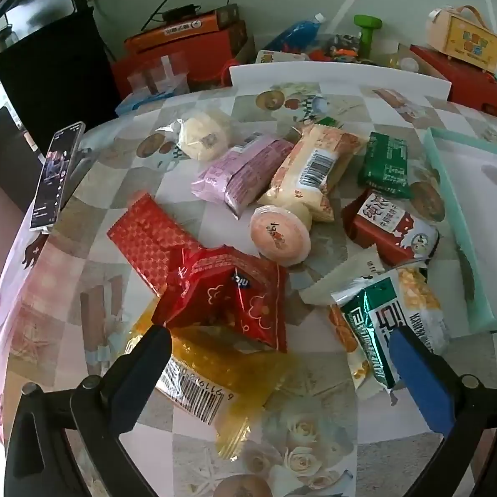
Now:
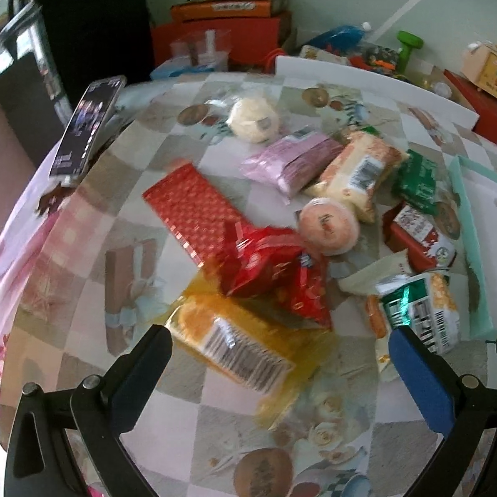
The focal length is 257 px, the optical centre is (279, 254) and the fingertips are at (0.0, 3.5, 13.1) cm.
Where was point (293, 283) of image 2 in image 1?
[236, 305]
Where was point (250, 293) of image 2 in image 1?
[192, 321]
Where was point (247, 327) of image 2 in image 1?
[185, 358]
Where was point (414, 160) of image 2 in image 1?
[379, 142]
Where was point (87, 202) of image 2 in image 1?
[58, 249]
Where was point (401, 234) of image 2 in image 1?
[367, 228]
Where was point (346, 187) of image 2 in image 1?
[297, 187]
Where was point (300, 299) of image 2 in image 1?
[245, 321]
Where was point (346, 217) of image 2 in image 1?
[294, 222]
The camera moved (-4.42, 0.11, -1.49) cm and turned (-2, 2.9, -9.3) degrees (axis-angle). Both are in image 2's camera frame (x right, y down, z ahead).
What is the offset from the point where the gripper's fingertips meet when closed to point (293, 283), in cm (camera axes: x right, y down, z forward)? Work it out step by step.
Match in image 1: (236, 305)
Lens distortion: small
Without the rotation = (236, 305) rotated by (2, -2.9, 9.3) degrees = (216, 288)
Disparity in x = 216 - 293 = -77 px
Pixels from centre = 216 - 279 = -63 px
Depth = (focal length * move right - pixels from centre * move ahead) / disparity = (257 * (-4.42) - (-63) * (-1.49)) / (-77) = (-1135.94 - 93.87) / (-77) = -1229.81 / (-77) = 16.0 cm
Right of the camera = (x - centre x) * depth / focal length = (293 - 279) * 16.0 / 257 = 0.9 cm
Down from the camera = (y - centre y) * depth / focal length = (283 - 254) * 16.0 / 257 = 1.8 cm
From the fingertips = (right, down, depth) - fingertips = (0.9, 1.8, 16.0) - (0.0, 3.5, 13.1) = (0.9, -1.7, 2.9) cm
Between the fingers? no
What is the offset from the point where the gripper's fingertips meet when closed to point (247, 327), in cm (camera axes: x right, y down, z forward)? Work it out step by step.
Match in image 1: (185, 358)
Lens distortion: too large to triangulate
Depth ~ 12.9 cm
Right of the camera ~ -1.7 cm
Down from the camera ~ 3.8 cm
From the fingertips = (right, down, depth) - fingertips = (-1.7, 3.8, 12.9) - (0.0, 3.5, 13.1) = (-1.7, 0.3, -0.2) cm
Between the fingers? yes
